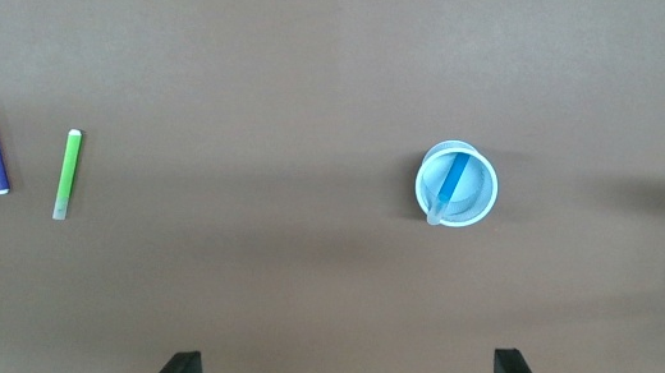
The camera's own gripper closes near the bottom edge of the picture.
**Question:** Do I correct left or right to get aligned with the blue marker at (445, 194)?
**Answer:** Right!

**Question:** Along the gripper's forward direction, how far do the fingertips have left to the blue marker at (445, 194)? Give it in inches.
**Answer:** 16.8 in from the fingertips.

